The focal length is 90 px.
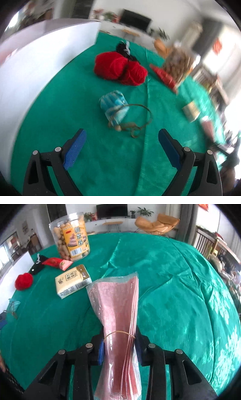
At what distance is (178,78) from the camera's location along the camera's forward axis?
0.893 feet

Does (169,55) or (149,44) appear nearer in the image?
(169,55)

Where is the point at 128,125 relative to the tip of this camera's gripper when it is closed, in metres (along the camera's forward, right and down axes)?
(0.023, 0.012, 0.002)

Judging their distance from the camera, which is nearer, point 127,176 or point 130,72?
point 127,176

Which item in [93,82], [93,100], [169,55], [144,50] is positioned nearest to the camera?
[93,100]

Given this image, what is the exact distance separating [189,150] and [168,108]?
0.556ft

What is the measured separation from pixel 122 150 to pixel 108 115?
0.185 feet

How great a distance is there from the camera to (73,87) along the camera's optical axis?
0.161 meters

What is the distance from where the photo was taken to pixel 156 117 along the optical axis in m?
0.186

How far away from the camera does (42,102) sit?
0.393ft

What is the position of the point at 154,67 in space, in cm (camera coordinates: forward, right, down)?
(26.5, 10.2, -11.4)

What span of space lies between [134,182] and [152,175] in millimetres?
33

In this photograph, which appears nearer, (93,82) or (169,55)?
(93,82)

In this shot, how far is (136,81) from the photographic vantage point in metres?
0.192

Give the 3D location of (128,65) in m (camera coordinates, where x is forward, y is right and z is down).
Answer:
(0.180, 0.013, -0.078)

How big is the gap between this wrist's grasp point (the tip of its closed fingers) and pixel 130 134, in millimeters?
26

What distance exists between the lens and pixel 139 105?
0.187 m

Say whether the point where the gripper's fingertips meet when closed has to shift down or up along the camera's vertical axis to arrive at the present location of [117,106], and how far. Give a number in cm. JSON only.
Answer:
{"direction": "up", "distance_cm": 3.1}

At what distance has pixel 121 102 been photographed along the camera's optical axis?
132 mm

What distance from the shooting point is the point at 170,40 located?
2056mm

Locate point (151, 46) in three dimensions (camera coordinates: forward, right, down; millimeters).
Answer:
(2251, 864, -1669)

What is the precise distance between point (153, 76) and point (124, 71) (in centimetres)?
14.3

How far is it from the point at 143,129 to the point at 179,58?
256 mm

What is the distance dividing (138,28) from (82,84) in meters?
2.878

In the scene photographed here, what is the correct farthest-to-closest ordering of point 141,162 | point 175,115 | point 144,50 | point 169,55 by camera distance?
point 144,50, point 169,55, point 175,115, point 141,162

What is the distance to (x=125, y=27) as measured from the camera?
6.417 feet

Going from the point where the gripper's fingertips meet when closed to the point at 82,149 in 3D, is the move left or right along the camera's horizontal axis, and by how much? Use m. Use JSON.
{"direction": "left", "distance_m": 0.053}
